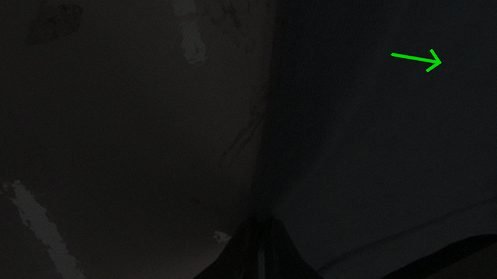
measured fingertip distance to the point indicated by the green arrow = 7.5 centimeters
